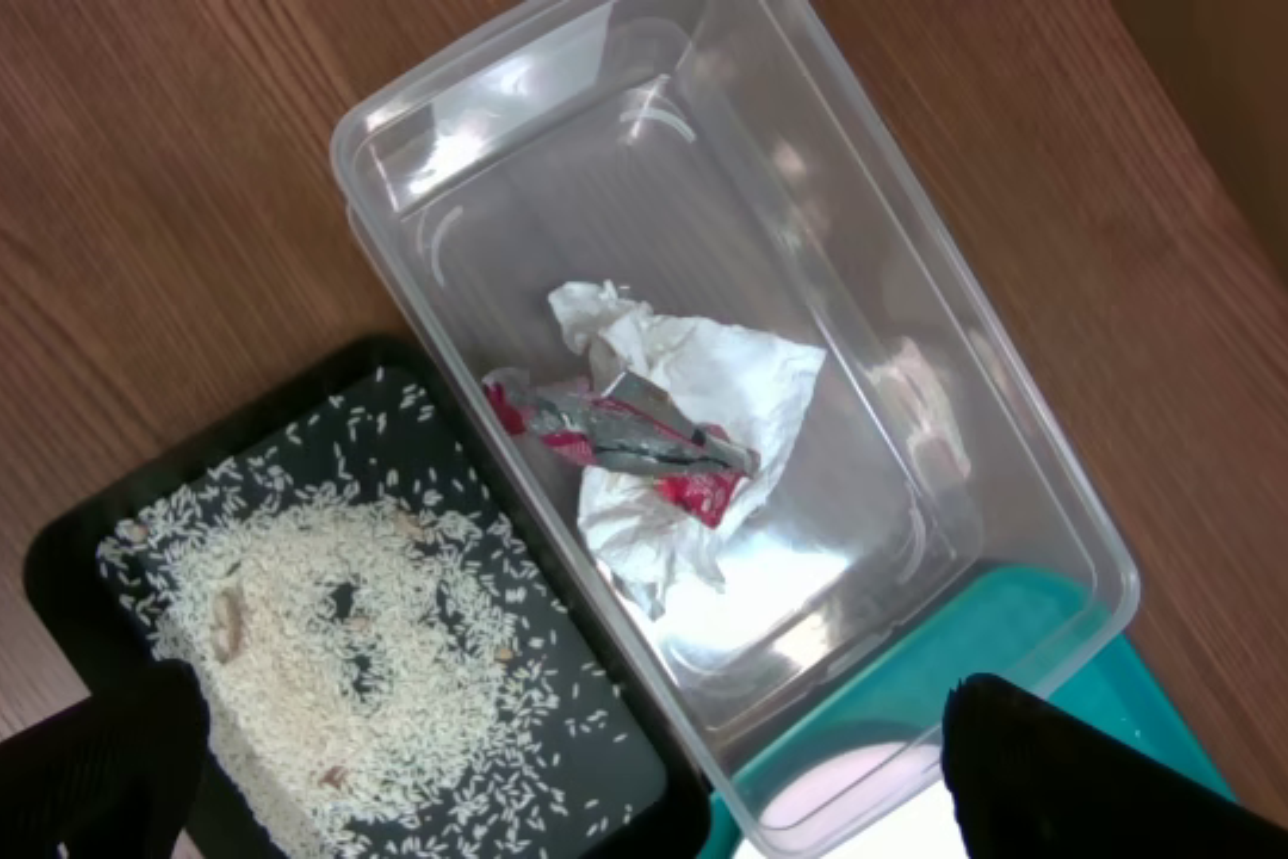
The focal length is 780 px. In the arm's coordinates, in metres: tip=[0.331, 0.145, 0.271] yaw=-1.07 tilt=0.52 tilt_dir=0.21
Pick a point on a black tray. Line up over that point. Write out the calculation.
Black tray: pixel (96, 631)
Where the gripper would land: (484, 527)
Gap right in the image: about -0.169 m
Gap up in the image: about -0.045 m
Image right, in the arm's axes = (cos(yaw), sin(yaw)) = (cos(-1.07), sin(-1.07)) = (0.480, -0.877)
Image up, in the arm's axes = (-sin(yaw), cos(yaw)) = (0.877, 0.480)
Move = gap right * image right + gap up * image up = -0.169 * (0.480, -0.877) + (-0.045) * (0.877, 0.480) = (-0.121, 0.127) m
New position = tip + move = (0.331, 0.145) + (-0.121, 0.127) = (0.210, 0.272) m
Distance to move = sqrt((-0.121)^2 + 0.127^2) = 0.175 m
Already lined up (within 0.02 m)? 0.175 >= 0.02, so no
